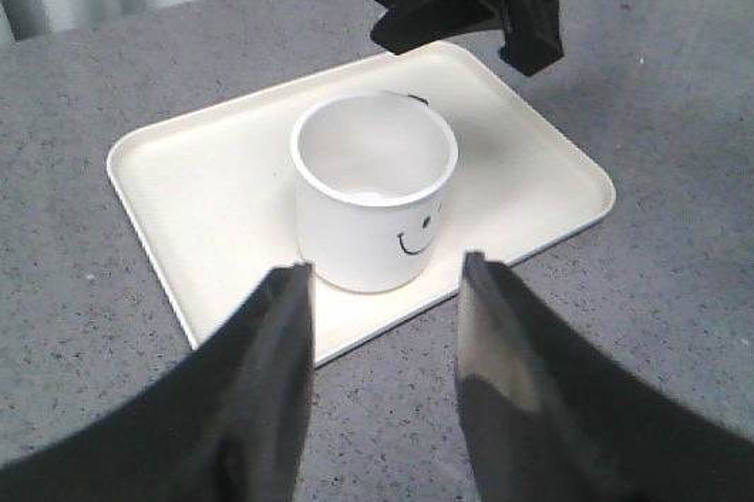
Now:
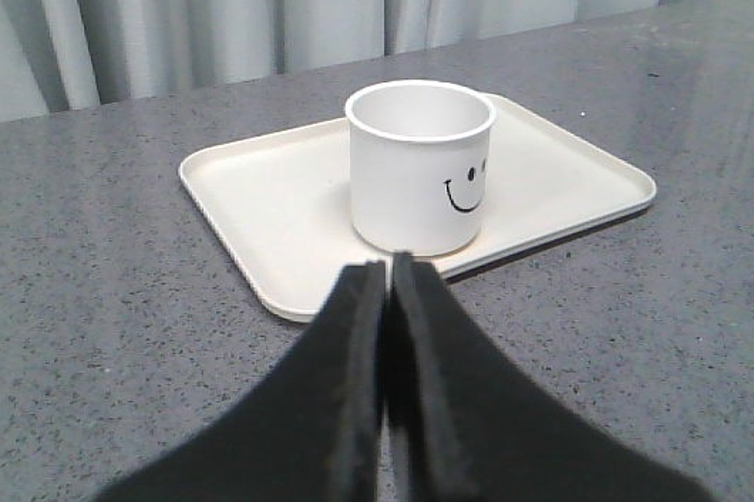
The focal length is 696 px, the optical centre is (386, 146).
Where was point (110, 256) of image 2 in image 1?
[35, 288]
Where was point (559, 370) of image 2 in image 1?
hidden
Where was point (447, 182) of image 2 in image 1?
[400, 235]
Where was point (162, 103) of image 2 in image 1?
[85, 41]
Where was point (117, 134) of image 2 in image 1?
[34, 93]
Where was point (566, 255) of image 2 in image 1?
hidden
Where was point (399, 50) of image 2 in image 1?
out of view
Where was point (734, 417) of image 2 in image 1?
hidden
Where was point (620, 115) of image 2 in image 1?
[588, 71]
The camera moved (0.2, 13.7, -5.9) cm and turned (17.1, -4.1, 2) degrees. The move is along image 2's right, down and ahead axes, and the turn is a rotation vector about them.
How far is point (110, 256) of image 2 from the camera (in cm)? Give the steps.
Same point in image 1: (35, 288)
Lens distortion: small
With the camera's turn undone = (35, 288) rotated by (-17.1, 4.1, -2) degrees = (69, 529)
Shift in y = 529 − 256 = 273 px
Pixels from centre = 529 − 146 = 383 px
Depth = (focal length × move down − pixels from centre × move ahead) / shift = (696 × 13.7 − 383 × (-5.9)) / 273 = (9535.2 − (-2259.7)) / 273 = 11794.9 / 273 = 43.2 cm
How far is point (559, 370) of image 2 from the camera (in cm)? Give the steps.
Same point in image 1: hidden, so can't triangulate
Depth by eye ≈ 35.8 cm
